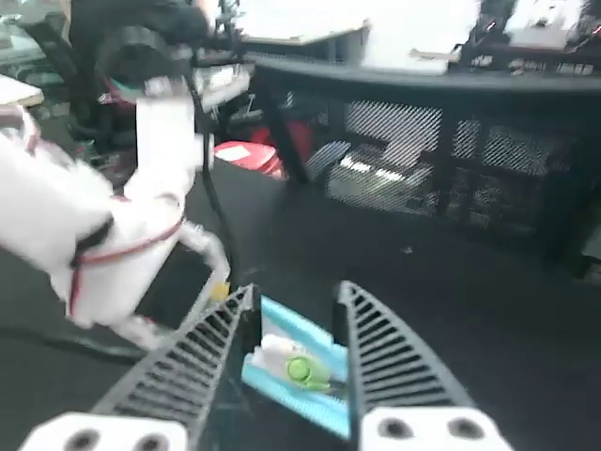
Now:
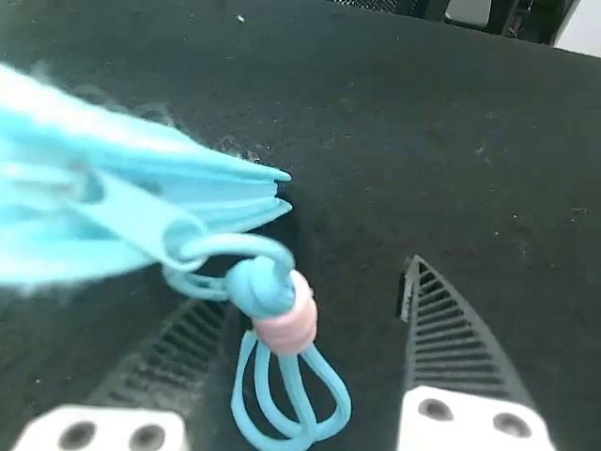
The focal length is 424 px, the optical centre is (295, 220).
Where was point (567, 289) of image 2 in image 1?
out of view
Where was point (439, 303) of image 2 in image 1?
on the gripper
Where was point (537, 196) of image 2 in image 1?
out of view
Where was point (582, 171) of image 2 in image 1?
out of view
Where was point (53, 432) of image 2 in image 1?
on the gripper
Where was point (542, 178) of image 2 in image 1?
out of view
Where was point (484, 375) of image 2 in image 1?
on the gripper
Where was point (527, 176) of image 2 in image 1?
out of view
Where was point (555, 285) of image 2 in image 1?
out of view
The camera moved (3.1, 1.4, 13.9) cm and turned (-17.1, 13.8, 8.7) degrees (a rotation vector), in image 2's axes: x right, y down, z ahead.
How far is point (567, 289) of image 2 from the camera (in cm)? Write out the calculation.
Match in image 1: out of view, so can't triangulate
Depth by eye ≈ 21.6 cm
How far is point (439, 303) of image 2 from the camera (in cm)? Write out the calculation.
Match in image 1: it moves with the camera, so can't triangulate
Depth by eye ≈ 10.8 cm
